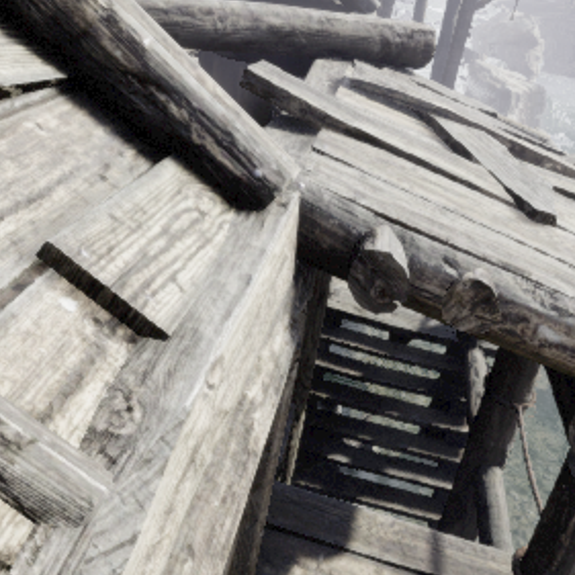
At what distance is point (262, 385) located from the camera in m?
2.55

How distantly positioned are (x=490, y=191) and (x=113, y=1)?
2.59 m

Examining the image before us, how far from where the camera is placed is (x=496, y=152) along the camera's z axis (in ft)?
16.5

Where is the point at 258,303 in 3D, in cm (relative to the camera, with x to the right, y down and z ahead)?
(-11, 7, 248)

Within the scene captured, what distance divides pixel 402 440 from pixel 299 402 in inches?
83.8

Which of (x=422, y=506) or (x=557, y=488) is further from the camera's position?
(x=422, y=506)

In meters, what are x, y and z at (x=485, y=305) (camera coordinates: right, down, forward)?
(1.01, 0.11, 3.33)

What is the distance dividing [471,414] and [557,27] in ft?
192

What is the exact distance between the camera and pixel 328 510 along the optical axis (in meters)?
5.33

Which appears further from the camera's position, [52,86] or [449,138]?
[449,138]

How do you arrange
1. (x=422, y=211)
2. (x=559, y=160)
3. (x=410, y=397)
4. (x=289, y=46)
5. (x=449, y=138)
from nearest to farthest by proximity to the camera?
(x=422, y=211) → (x=449, y=138) → (x=559, y=160) → (x=289, y=46) → (x=410, y=397)

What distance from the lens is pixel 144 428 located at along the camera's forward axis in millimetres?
1621

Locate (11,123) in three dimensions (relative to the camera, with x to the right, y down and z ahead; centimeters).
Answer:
(-93, -54, 225)

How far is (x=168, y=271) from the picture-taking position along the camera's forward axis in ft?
7.13

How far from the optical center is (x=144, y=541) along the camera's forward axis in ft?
4.81

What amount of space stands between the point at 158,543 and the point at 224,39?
5.29 metres

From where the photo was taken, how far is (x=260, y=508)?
4.06m

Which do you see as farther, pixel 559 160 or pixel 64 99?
pixel 559 160

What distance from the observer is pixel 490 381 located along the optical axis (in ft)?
20.6

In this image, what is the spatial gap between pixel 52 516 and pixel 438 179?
336cm

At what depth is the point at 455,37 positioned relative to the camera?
17465mm

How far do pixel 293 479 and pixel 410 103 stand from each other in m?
4.58

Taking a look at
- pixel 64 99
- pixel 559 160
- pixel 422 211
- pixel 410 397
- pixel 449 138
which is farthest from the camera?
pixel 410 397
